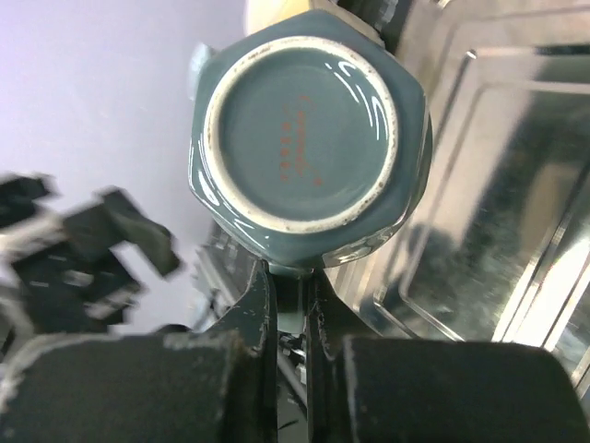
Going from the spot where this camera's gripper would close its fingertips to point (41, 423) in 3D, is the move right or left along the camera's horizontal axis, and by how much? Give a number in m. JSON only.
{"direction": "left", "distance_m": 0.019}

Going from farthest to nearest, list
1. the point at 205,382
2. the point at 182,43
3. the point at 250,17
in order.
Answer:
the point at 182,43
the point at 250,17
the point at 205,382

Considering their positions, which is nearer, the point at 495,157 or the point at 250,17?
the point at 495,157

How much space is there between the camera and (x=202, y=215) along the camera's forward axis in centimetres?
74.8

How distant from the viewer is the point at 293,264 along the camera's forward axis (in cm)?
8.9

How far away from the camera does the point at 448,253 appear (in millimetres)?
270

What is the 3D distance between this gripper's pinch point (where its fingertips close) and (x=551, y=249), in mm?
165

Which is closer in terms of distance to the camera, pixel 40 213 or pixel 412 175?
pixel 412 175

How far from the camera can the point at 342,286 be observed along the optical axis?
36.8 centimetres

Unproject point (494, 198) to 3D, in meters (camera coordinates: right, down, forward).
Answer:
(0.133, -0.018, 0.244)

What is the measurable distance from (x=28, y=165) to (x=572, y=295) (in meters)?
0.717

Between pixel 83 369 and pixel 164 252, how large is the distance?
265mm

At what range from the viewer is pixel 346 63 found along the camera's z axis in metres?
0.080

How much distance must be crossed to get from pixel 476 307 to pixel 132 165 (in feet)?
1.995

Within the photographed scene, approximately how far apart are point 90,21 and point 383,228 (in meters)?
0.651

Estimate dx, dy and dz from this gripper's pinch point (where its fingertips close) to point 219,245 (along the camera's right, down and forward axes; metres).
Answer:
(-0.147, 0.019, 0.533)

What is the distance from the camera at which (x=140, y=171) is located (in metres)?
0.661

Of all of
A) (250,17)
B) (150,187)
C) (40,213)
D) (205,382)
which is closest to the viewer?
(205,382)

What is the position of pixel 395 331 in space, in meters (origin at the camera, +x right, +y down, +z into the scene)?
(0.082, 0.090, 0.306)

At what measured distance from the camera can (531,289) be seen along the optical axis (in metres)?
0.219

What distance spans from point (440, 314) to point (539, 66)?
180 mm

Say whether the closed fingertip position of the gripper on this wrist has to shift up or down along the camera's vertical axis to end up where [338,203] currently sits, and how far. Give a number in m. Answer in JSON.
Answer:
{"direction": "up", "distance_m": 0.024}

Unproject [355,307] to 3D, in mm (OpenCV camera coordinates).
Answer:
(55, 80, 349)

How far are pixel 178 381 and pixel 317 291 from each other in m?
0.080

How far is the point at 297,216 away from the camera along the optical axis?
0.084 meters

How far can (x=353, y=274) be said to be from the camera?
35.6cm

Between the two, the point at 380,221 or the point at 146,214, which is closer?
the point at 380,221
